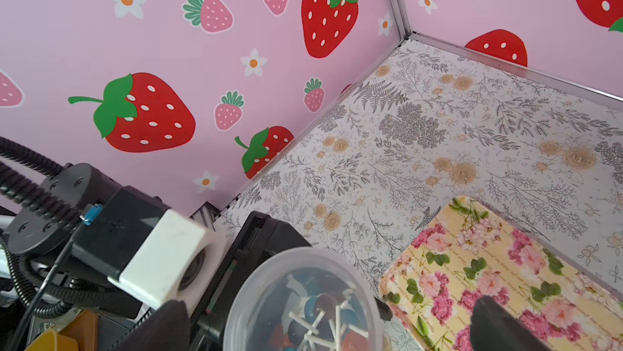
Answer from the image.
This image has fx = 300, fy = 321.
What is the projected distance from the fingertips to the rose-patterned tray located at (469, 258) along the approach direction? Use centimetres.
28.4 centimeters forward.
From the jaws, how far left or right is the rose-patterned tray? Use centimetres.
It comes to 22.0 centimeters right.
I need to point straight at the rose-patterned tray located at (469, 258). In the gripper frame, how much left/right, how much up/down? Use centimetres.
Move the gripper 22.0 centimeters right and 26.2 centimeters down.
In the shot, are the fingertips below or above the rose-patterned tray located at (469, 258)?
The fingertips appear below the rose-patterned tray located at (469, 258) in the shot.
